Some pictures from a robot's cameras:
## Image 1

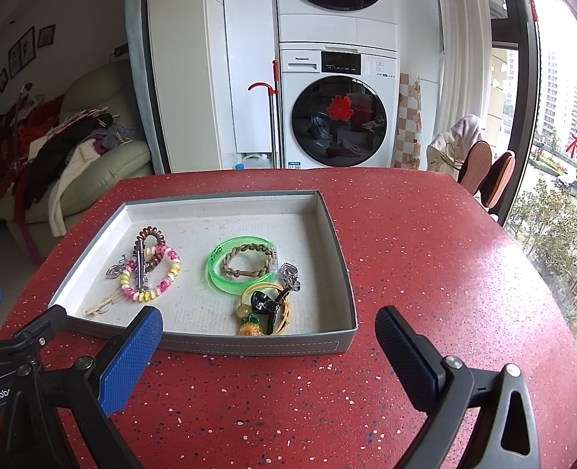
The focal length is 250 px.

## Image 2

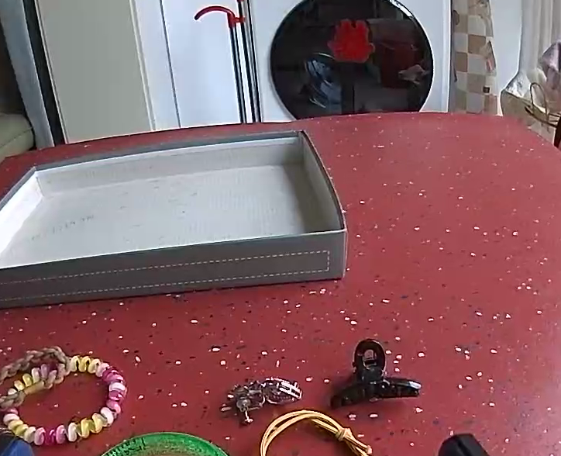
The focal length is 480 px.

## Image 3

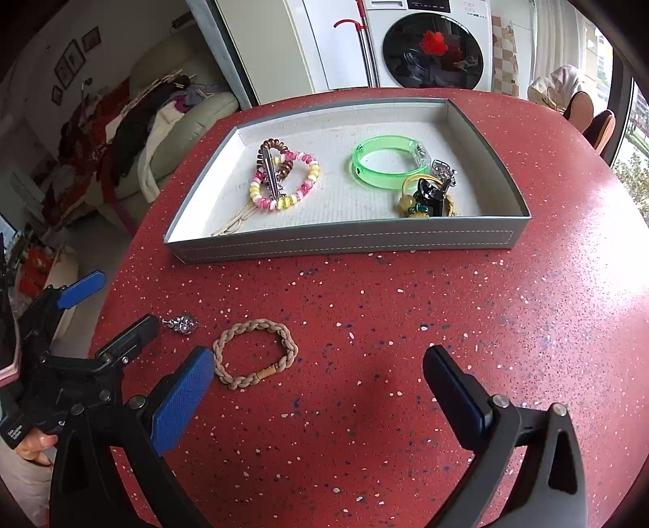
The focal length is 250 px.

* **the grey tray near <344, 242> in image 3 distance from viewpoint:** 165 mm
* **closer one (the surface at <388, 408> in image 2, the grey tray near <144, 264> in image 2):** the surface at <388, 408> in image 2
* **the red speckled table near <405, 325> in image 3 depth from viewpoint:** 144 mm
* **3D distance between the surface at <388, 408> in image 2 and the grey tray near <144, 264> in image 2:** 171 mm
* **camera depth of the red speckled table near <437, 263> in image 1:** 264 mm
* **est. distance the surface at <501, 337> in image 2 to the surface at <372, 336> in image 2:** 80 mm
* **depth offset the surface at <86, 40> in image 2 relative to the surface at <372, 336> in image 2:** 820 mm
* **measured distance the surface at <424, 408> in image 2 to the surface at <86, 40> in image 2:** 1179 mm
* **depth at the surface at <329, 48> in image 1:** 944 mm
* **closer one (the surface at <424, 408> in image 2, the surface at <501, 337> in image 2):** the surface at <424, 408> in image 2
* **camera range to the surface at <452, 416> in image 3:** 74 mm
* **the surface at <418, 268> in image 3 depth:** 161 mm
